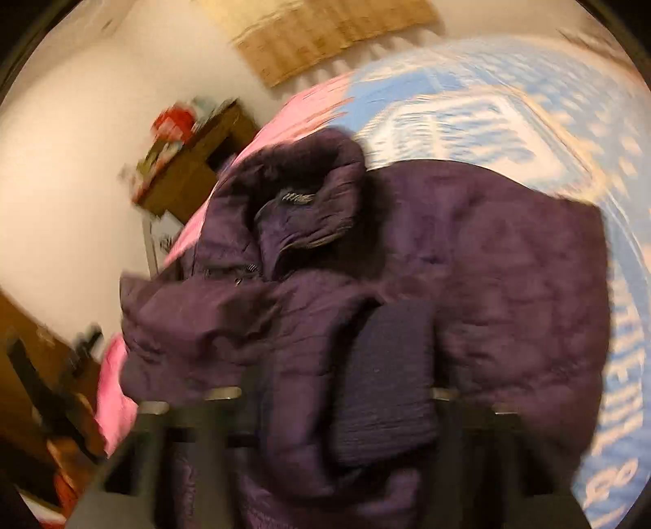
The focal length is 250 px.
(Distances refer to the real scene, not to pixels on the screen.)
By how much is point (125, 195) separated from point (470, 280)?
2148 millimetres

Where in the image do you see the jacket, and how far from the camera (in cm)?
(488,261), 12.0 cm

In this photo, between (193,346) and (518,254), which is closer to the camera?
(518,254)

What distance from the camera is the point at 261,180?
294 millimetres

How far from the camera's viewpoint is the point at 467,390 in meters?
0.10

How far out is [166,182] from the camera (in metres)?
1.26

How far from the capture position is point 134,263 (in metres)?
1.46

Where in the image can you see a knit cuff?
(387, 379)

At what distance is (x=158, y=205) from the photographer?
1457mm

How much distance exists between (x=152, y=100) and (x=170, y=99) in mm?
203

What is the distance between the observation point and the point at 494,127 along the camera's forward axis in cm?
20.5

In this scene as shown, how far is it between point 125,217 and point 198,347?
1.96m

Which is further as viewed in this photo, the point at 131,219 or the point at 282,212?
the point at 131,219

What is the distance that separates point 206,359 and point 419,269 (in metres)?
0.16

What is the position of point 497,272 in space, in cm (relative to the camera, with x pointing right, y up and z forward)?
(9.4, 0.4, 11.4)

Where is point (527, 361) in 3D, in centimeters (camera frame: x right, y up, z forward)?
(8.9, -3.6, 8.0)

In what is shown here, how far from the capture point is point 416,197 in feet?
0.57

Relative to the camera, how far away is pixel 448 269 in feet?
0.44

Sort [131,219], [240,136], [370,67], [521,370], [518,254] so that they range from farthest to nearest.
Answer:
[240,136]
[131,219]
[370,67]
[518,254]
[521,370]
